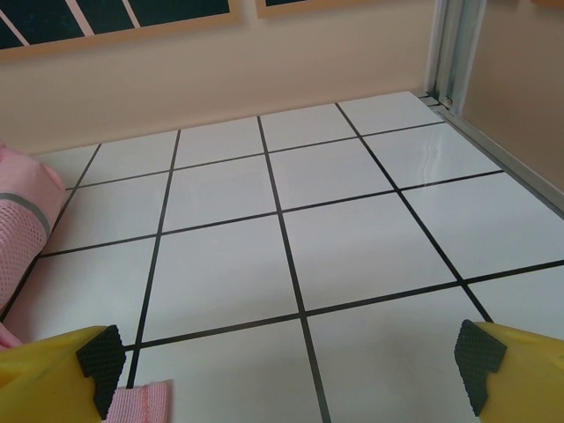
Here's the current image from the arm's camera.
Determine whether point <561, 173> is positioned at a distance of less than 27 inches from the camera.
Yes
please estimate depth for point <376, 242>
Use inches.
9.7
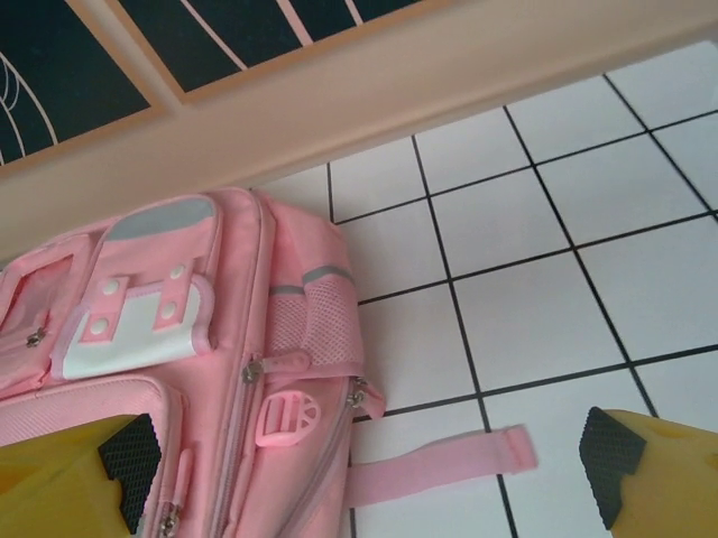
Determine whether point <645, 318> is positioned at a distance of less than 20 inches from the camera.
Yes
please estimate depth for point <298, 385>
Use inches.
11.5
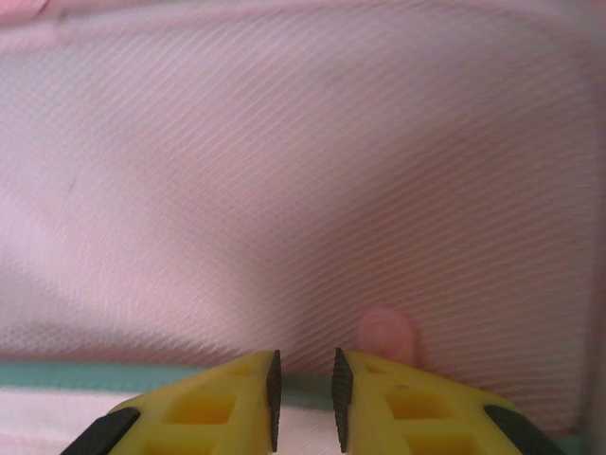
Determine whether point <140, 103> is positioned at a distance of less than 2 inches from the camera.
No
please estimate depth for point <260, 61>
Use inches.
3.4
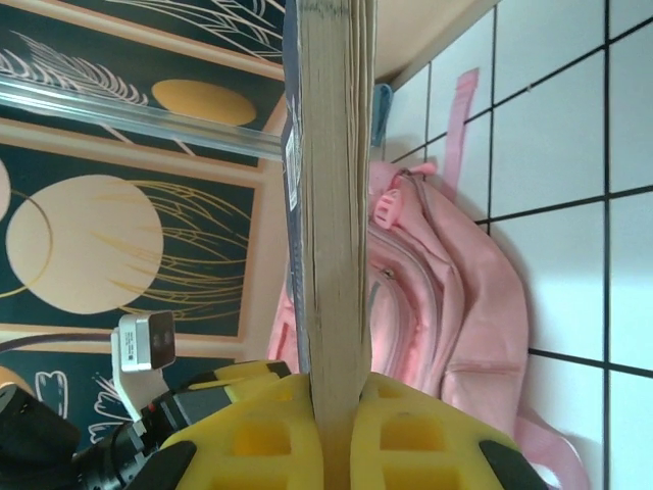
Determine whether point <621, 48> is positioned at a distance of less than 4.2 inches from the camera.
No
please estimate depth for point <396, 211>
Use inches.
15.4
